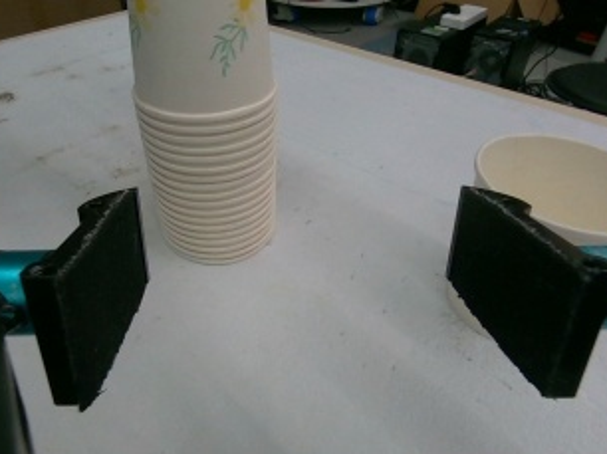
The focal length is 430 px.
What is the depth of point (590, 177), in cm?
19.7
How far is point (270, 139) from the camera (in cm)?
22.2
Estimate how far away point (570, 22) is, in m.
2.20
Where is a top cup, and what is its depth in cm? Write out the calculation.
Location: (201, 40)
Opposite edges: (133, 57), (268, 57)
Apparent size = 268 - 133 = 135 px
Actual size ≈ 5.9 cm
Distance from the camera = focal length * actual size / apparent size = 430 * 5.9 / 135 = 18.8 cm
